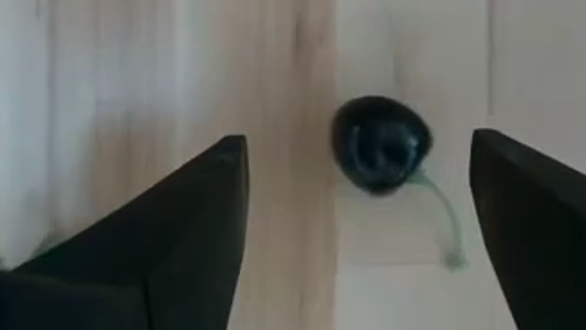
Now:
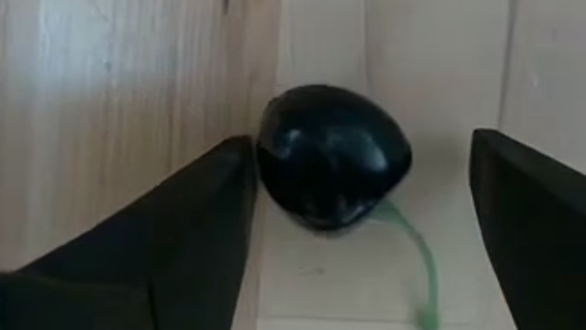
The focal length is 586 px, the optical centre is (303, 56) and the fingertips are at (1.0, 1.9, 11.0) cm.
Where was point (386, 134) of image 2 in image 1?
[416, 126]
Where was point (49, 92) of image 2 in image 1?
[185, 115]
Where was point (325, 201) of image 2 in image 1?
[377, 173]
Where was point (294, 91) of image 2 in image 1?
[353, 101]
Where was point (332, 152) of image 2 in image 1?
[382, 139]
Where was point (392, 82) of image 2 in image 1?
[414, 89]
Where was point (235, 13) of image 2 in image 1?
[304, 53]
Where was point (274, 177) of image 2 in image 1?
[344, 158]
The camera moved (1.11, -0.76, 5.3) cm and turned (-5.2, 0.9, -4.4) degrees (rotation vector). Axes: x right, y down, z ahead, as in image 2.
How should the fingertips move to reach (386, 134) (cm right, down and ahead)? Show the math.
Same point in image 1: (416, 126)
Lens distortion: small
With the camera's turn undone = (416, 126) rotated by (5.2, -0.9, 4.4) degrees = (402, 80)
Parallax in y = 80 - 134 = -54 px
Pixels from centre = 80 - 56 = 24 px
Depth = (focal length * move down - pixels from centre * move ahead) / parallax = (586 * (-0.76) - 24 * 5.3) / (-54) = (-445.36 - 127.2) / (-54) = -572.56 / (-54) = 10.6 cm
Right of the camera = (x - centre x) * depth / focal length = (386 - 303) * 10.6 / 586 = 1.5 cm
Down from the camera = (y - centre y) * depth / focal length = (134 - 56) * 10.6 / 586 = 1.4 cm
Offset = (right, down, depth) - fingertips = (1.5, 1.4, 10.6) - (1.0, 1.9, 11.0) = (0.5, -0.5, -0.4) cm
Between the fingers? yes
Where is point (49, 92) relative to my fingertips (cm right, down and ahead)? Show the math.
Same point in image 1: (185, 115)
Lens distortion: small
With the camera's turn undone = (185, 115) rotated by (5.2, -0.9, 4.4) degrees = (174, 52)
Parallax in x = 174 - 49 = 125 px
Pixels from centre = 174 - 303 = -129 px
Depth = (focal length * move right - pixels from centre * move ahead) / parallax = (586 * 1.11 - (-129) * 5.3) / 125 = (650.46 - (-683.7)) / 125 = 1334.16 / 125 = 10.7 cm
Right of the camera = (x - centre x) * depth / focal length = (49 - 303) * 10.7 / 586 = -4.6 cm
Down from the camera = (y - centre y) * depth / focal length = (92 - 56) * 10.7 / 586 = 0.7 cm
Offset = (right, down, depth) - fingertips = (-4.6, 0.7, 10.7) - (1.0, 1.9, 11.0) = (-5.6, -1.2, -0.3) cm
Between the fingers? no
